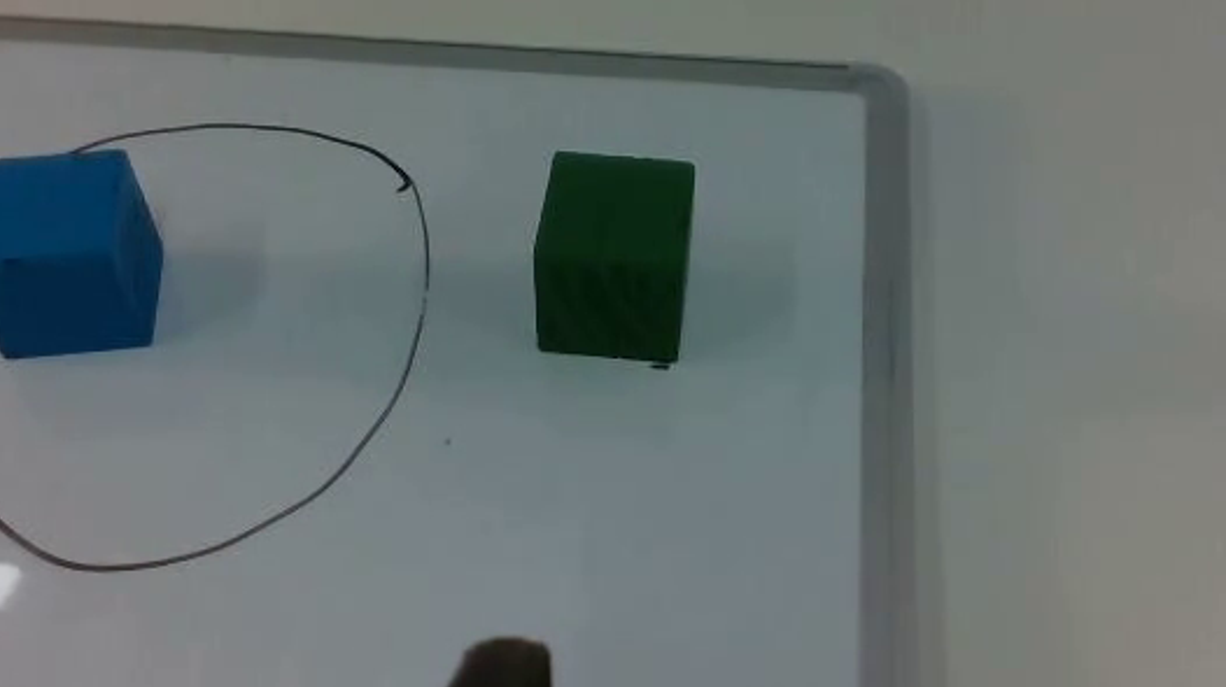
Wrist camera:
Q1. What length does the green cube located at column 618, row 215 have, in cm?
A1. 7 cm

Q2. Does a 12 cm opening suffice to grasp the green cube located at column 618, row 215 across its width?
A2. yes

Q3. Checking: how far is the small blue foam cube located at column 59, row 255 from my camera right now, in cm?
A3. 46 cm

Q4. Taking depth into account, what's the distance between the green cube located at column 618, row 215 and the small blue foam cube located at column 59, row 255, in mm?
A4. 179 mm

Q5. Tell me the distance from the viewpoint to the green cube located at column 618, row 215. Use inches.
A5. 18 in

